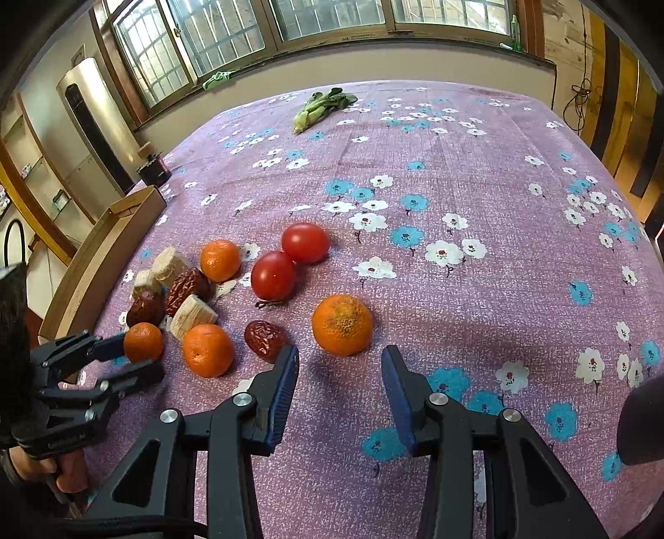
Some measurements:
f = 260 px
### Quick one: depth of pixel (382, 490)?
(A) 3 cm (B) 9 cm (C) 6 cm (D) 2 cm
(B)

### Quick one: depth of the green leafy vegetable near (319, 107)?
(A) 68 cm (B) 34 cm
(B)

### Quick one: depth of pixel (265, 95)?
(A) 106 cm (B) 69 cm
(A)

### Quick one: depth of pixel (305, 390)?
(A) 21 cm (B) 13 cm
(B)

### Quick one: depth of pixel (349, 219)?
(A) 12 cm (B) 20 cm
(B)

